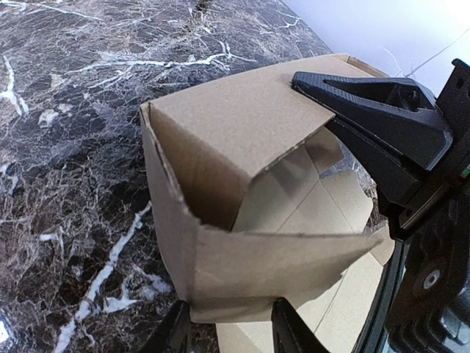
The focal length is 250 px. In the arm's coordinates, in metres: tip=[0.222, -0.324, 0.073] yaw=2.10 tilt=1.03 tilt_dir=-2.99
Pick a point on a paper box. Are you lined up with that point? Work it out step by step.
Paper box: at (236, 154)
Going straight down, the gripper lands at: (234, 311)
Offset right in the image ≈ -0.023 m
Offset up in the image ≈ 0.044 m
Image right, in the arm's axes = (cos(yaw), sin(yaw)) = (cos(2.10), sin(2.10)) = (-0.505, 0.863)
Image up, in the arm's axes = (-sin(yaw), cos(yaw)) = (-0.863, -0.505)
Move = offset right × image right + offset up × image up = -0.023 × (-0.505, 0.863) + 0.044 × (-0.863, -0.505) = (-0.026, -0.042) m
Goal = tip + move = (0.222, -0.324) + (-0.026, -0.042) = (0.196, -0.366) m
Length of the move = √((-0.026)² + (-0.042)²) = 0.049 m
Lined up (within 0.02 m)? 0.049 ≥ 0.02, so no
